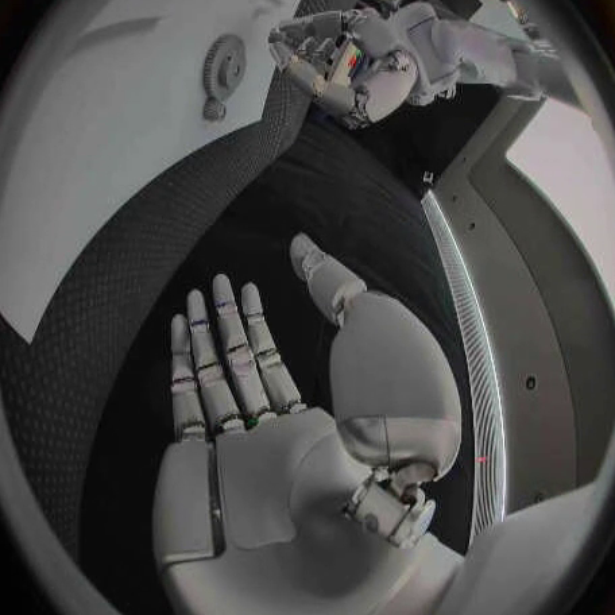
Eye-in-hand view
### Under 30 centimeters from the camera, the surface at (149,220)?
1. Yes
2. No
1.

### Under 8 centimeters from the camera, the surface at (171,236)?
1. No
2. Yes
1.

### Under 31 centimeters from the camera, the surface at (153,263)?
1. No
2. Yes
2.

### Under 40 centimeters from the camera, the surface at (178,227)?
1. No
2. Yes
2.

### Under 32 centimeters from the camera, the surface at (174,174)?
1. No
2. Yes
2.

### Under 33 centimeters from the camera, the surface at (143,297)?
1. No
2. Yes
2.

